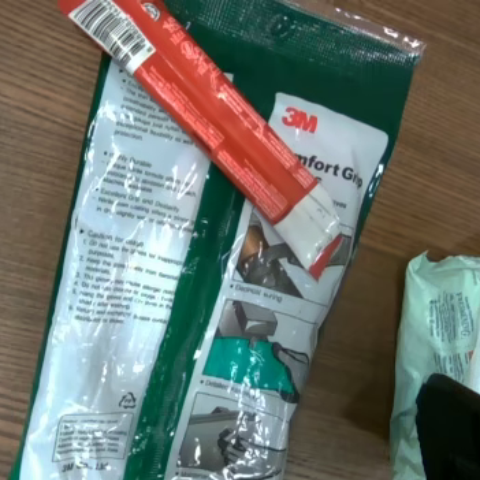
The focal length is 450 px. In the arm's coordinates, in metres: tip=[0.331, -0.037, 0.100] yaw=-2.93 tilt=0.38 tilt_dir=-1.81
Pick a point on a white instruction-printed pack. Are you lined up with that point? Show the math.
White instruction-printed pack: pixel (190, 307)
Spot straight below the gripper: (144, 296)
Offset right in the picture ≈ 0.020 m
Offset up in the picture ≈ -0.005 m
Picture right, in the arm's axes = (cos(yaw), sin(yaw)) = (cos(-2.93), sin(-2.93)) = (-0.978, -0.210)
Picture up, in the arm's axes = (-sin(yaw), cos(yaw)) = (0.210, -0.978)
Move = offset right × picture right + offset up × picture up = 0.020 × (-0.978, -0.210) + (-0.005) × (0.210, -0.978) = (-0.021, 0.001) m
New position = tip + move = (0.331, -0.037) + (-0.021, 0.001) = (0.310, -0.036) m
Length of the move = √((-0.021)² + 0.001²) = 0.021 m
Lined up (within 0.02 m)? 0.021 ≥ 0.02, so no
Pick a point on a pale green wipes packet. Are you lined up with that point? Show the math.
Pale green wipes packet: pixel (469, 294)
Spot straight below the gripper: (144, 296)
Offset right in the picture ≈ 0.150 m
Offset up in the picture ≈ -0.001 m
Picture right, in the arm's axes = (cos(yaw), sin(yaw)) = (cos(-2.93), sin(-2.93)) = (-0.978, -0.210)
Picture up, in the arm's axes = (-sin(yaw), cos(yaw)) = (0.210, -0.978)
Move = offset right × picture right + offset up × picture up = 0.150 × (-0.978, -0.210) + (-0.001) × (0.210, -0.978) = (-0.147, -0.031) m
New position = tip + move = (0.331, -0.037) + (-0.147, -0.031) = (0.184, -0.068) m
Length of the move = √((-0.147)² + (-0.031)²) = 0.150 m
Lined up (within 0.02 m)? 0.150 ≥ 0.02, so no
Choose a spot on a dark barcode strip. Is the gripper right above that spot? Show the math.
Dark barcode strip: pixel (118, 34)
Spot straight below the gripper: (144, 296)
Offset right in the picture ≈ -0.011 m
Offset up in the picture ≈ 0.105 m
Picture right, in the arm's axes = (cos(yaw), sin(yaw)) = (cos(-2.93), sin(-2.93)) = (-0.978, -0.210)
Picture up, in the arm's axes = (-sin(yaw), cos(yaw)) = (0.210, -0.978)
Move = offset right × picture right + offset up × picture up = -0.011 × (-0.978, -0.210) + 0.105 × (0.210, -0.978) = (0.033, -0.100) m
New position = tip + move = (0.331, -0.037) + (0.033, -0.100) = (0.364, -0.137) m
Length of the move = √(0.033² + (-0.100)²) = 0.105 m
Lined up (within 0.02 m)? 0.105 ≥ 0.02, so no
